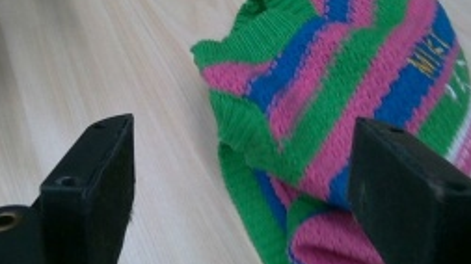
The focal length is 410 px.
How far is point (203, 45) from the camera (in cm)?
21.4
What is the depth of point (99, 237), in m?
0.072
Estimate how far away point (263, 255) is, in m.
0.206
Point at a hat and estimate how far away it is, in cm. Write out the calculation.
Pixel: (349, 86)
Edges: (228, 196), (470, 75)
Span in pixels = √((470 - 228)² + (196 - 75)²) = 271 px
Real span ≈ 13.3 cm
Distance from the camera = focal length × real span / span in pixels = 410 × 13.3 / 271 = 20.1 cm
